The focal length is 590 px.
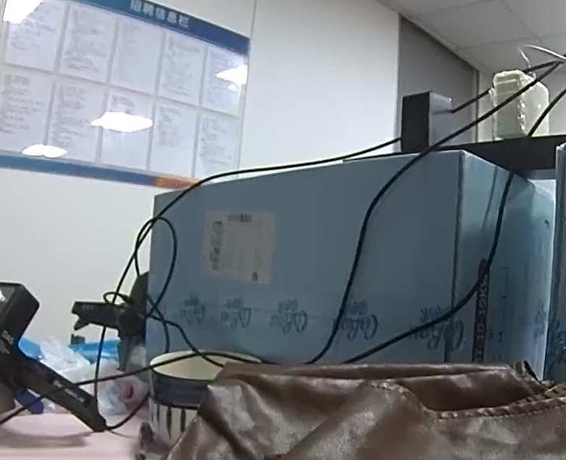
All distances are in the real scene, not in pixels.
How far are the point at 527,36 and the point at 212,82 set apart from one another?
222.7 centimetres

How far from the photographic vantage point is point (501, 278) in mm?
448

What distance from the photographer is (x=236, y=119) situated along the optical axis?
8.693 feet

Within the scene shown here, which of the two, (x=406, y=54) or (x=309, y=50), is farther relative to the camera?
(x=406, y=54)

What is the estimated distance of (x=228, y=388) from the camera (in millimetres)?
344

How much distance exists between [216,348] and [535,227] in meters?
0.35

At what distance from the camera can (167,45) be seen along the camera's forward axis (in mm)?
2388

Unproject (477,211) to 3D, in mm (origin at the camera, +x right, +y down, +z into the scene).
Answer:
(146, -17, 430)

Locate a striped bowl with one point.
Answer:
[184,392]

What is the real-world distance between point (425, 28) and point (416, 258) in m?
3.63

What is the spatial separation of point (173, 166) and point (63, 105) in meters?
0.55

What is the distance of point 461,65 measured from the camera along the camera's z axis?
407.6cm

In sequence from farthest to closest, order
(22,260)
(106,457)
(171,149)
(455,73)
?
(455,73)
(171,149)
(22,260)
(106,457)

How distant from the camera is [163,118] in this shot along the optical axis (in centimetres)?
237.7

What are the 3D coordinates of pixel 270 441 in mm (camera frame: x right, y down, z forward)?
(-8, 112, 302)

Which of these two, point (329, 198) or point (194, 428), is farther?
point (329, 198)

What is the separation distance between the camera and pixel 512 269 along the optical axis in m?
0.46

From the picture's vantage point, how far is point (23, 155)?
6.429ft
